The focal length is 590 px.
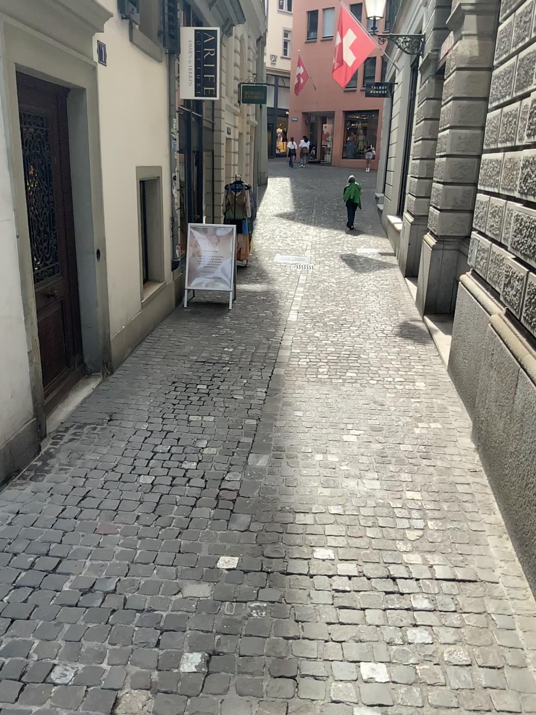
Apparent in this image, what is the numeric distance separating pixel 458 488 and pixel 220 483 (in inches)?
53.7

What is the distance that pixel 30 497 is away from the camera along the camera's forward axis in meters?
3.15

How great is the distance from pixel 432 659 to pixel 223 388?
3.05m

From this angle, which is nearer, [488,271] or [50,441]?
[50,441]

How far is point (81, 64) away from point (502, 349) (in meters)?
3.37

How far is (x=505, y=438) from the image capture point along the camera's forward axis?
10.8ft

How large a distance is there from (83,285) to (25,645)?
10.0 feet

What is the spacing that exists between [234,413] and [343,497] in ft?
4.54

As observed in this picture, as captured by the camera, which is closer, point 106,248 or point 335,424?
point 335,424

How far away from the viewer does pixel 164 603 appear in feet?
7.91

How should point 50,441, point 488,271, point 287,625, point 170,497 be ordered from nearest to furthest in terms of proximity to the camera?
point 287,625, point 170,497, point 50,441, point 488,271

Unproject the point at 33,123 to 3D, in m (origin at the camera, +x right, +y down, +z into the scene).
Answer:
(-1.37, -1.33, 3.48)

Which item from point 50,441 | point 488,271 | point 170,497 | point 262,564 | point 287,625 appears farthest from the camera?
point 488,271

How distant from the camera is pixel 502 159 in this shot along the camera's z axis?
156 inches

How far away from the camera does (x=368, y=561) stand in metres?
2.73

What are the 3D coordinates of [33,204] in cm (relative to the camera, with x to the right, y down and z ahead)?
(-138, -86, 350)

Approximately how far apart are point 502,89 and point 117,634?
4077 millimetres

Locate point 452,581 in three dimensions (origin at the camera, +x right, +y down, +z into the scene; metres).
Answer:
(0.82, 1.02, 2.62)

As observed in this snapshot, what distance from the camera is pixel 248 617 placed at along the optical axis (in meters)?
2.35

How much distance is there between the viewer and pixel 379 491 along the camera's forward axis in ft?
11.0

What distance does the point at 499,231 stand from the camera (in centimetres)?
399

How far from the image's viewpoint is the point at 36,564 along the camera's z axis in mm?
2619

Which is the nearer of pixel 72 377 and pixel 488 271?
pixel 488 271
